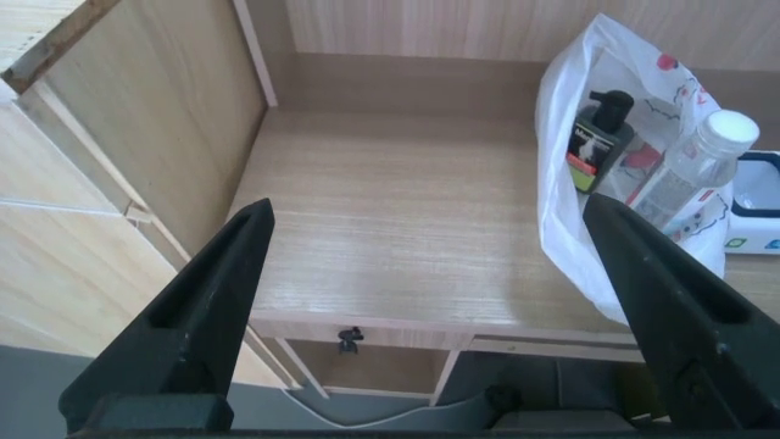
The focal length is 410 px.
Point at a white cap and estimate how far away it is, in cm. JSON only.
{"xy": [729, 132], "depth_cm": 32.7}
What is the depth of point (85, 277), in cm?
52.8
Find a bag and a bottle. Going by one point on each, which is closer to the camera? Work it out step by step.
Bag: pixel (611, 61), depth ≈ 50.6 cm
Bottle: pixel (695, 168), depth ≈ 35.0 cm
Comparison: 35.0 < 50.6
Closer: bottle
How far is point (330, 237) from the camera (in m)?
0.495
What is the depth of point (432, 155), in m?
0.571
